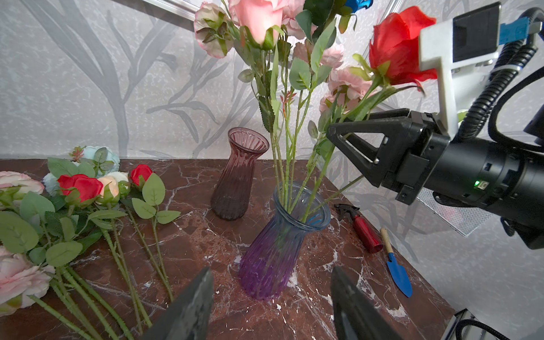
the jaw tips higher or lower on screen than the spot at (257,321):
higher
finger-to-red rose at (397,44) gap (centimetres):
21.3
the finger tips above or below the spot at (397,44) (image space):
below
